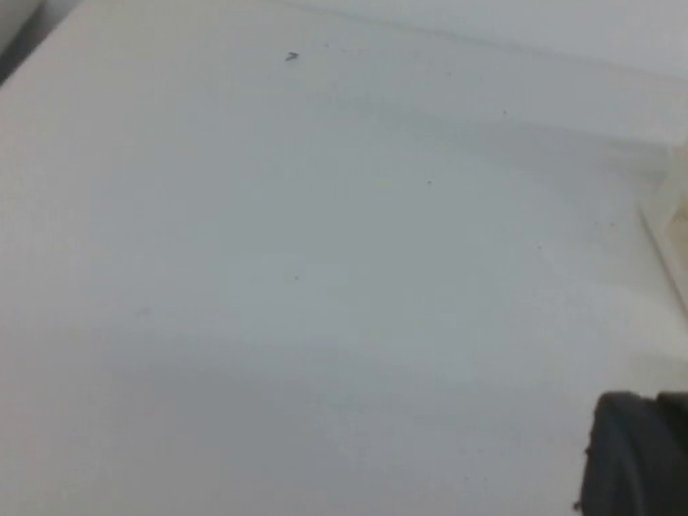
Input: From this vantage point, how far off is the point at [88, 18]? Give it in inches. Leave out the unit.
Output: 20.6
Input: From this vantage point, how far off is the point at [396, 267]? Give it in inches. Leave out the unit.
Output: 13.8
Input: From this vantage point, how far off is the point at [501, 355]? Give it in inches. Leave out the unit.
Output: 12.4
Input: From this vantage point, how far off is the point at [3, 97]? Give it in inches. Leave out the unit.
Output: 17.1
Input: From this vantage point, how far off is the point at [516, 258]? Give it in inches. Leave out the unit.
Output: 14.4
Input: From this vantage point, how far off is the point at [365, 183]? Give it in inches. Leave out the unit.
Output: 15.7
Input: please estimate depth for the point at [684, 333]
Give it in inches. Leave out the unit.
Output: 13.2
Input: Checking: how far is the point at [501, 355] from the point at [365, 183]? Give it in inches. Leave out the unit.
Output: 4.8
